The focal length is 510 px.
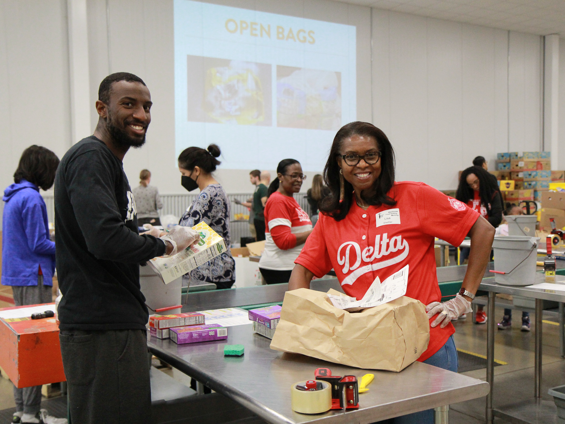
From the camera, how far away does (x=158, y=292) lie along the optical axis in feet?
6.29

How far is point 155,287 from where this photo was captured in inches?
75.1

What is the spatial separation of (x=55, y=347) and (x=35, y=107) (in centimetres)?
620

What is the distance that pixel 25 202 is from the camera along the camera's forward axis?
9.74ft

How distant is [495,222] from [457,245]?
369 cm

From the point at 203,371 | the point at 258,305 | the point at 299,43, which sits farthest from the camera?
the point at 299,43

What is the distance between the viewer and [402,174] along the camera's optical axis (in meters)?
10.1

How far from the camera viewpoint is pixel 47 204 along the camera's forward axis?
7252mm

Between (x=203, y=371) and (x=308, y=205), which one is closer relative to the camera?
(x=203, y=371)

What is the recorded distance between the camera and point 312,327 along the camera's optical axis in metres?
1.31

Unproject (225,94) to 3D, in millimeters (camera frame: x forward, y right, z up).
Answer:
(8291, -922, 1893)

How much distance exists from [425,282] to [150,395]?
834 millimetres

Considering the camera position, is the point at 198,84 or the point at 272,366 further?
the point at 198,84

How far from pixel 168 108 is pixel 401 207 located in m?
6.95

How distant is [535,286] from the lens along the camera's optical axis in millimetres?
2379

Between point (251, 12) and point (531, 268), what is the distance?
734 cm

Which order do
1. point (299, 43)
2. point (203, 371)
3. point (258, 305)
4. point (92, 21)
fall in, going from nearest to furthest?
point (203, 371)
point (258, 305)
point (92, 21)
point (299, 43)

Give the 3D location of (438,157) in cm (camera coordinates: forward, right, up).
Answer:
(1060, 326, 114)

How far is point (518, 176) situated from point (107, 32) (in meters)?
8.34

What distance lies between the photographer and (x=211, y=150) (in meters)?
3.11

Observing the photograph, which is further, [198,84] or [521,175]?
[521,175]

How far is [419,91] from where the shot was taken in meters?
10.3

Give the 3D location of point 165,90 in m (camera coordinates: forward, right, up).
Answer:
(7.92, -1.79, 1.87)
